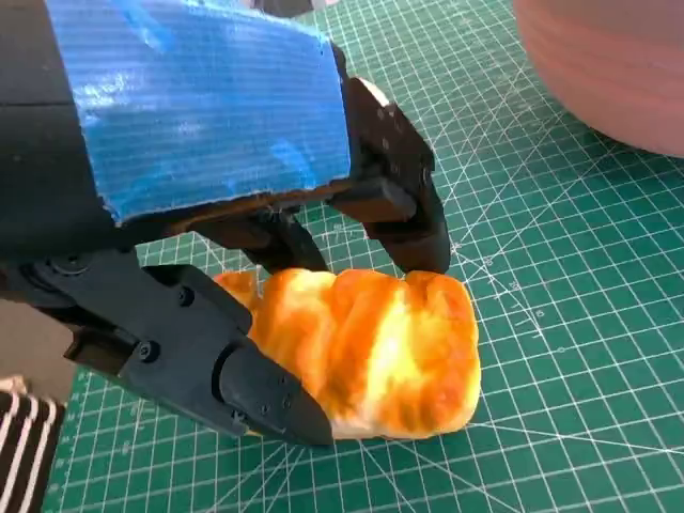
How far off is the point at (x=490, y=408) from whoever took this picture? 0.151 metres
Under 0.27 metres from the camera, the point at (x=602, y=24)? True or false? True
